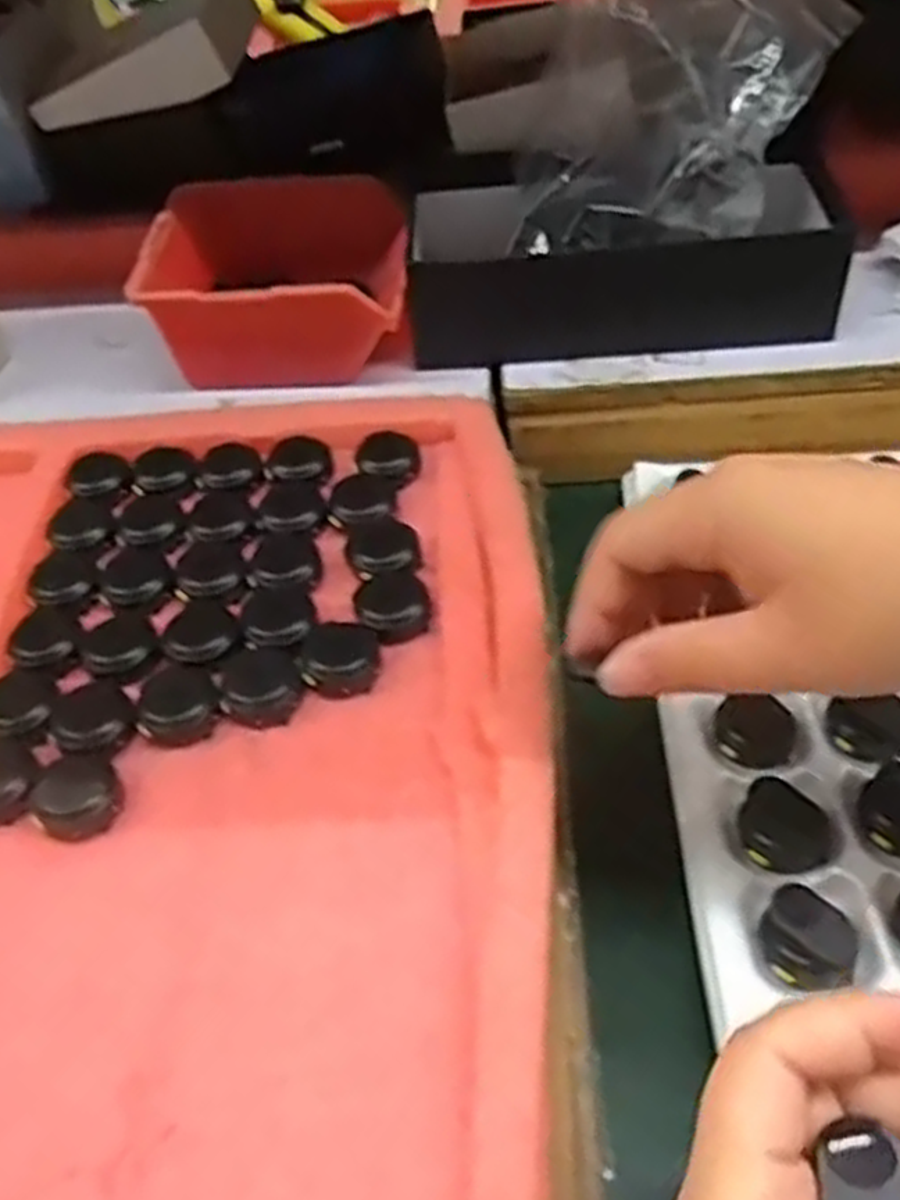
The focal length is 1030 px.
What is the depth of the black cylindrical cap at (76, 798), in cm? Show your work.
Opposite edges: (29, 798), (123, 798)
True size ≈ 3.2 cm
Size in the image = 123 - 29 = 94 px
Depth = focal length × true size / size in the image = 1030 × 3.2 / 94 = 35.1 cm
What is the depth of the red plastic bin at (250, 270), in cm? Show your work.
Opposite edges: (125, 285), (406, 285)
True size ≈ 14.2 cm
Size in the image = 406 - 125 = 281 px
Depth = focal length × true size / size in the image = 1030 × 14.2 / 281 = 52.0 cm
